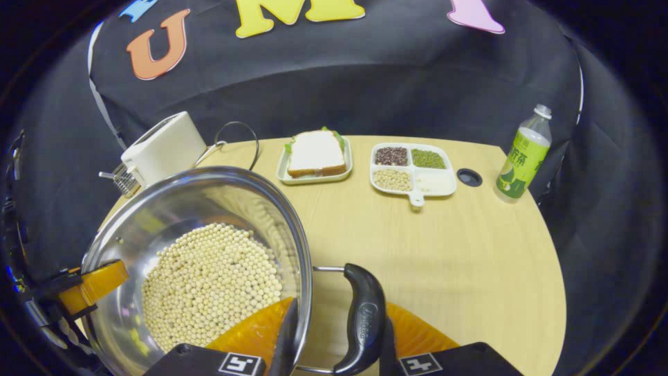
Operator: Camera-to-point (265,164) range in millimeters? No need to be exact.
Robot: 497 mm
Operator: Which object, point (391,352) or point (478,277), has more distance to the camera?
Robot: Point (478,277)
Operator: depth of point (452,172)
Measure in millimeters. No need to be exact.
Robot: 382 mm
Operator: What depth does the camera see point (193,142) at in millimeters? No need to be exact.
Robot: 536 mm
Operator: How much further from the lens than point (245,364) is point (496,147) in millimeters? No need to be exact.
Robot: 418 mm
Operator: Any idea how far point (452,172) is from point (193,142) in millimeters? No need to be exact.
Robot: 653 mm
